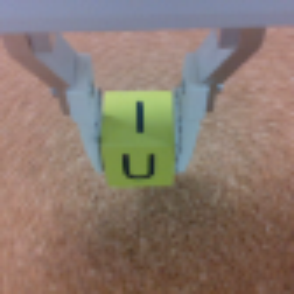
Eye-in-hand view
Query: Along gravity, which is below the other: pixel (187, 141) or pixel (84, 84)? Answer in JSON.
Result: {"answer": "pixel (187, 141)"}
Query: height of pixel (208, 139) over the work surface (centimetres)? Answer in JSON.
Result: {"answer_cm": 0.0}
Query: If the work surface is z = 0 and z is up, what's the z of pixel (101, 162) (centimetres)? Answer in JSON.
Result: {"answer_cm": 4.8}
